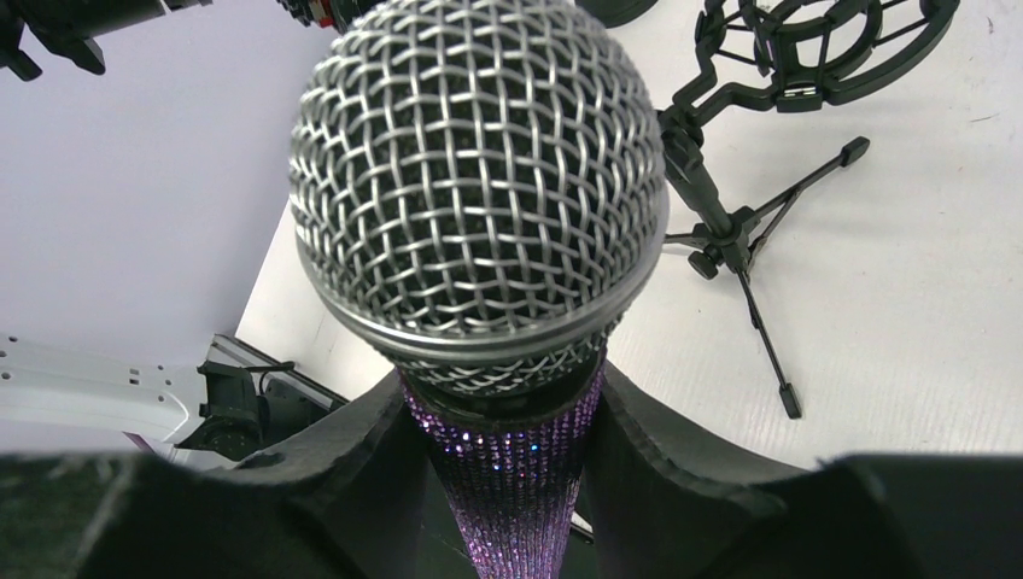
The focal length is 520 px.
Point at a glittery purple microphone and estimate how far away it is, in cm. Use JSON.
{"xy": [480, 193], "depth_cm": 6.2}
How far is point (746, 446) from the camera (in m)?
0.352
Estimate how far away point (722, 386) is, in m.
0.371
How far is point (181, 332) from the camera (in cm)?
82.3
